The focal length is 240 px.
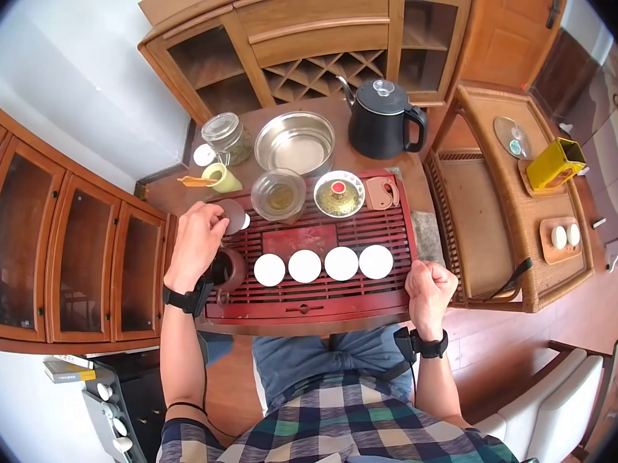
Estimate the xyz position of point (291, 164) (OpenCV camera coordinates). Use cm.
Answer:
(-3.8, -14.7, 50.9)

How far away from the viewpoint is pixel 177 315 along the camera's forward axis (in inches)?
11.42

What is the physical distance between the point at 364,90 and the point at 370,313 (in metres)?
0.423

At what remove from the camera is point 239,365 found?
1.024 metres

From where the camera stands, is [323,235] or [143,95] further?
[143,95]

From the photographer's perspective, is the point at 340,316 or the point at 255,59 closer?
the point at 340,316

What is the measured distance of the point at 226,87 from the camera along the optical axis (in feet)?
4.093

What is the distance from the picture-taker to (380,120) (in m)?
0.438

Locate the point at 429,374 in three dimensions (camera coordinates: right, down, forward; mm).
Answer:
(209, 246, 319)

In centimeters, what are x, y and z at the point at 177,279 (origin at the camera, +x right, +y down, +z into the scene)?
(-18.8, 7.0, 30.0)

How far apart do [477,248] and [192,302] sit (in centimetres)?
99.1

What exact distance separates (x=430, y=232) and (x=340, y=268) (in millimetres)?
210

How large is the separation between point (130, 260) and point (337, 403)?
4.382 feet

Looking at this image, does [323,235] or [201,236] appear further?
[323,235]

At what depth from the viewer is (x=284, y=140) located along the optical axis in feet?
1.741

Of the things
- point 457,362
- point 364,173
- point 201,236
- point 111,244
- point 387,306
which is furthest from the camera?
point 457,362

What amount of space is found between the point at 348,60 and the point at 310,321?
118.7cm

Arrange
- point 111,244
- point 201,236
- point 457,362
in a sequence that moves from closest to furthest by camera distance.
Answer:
point 201,236 < point 111,244 < point 457,362

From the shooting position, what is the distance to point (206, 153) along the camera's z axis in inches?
21.99

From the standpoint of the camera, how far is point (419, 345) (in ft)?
1.095

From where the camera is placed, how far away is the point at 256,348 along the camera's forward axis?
0.550 m

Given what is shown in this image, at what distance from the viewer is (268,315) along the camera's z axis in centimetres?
41.0

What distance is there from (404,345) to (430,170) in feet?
2.786
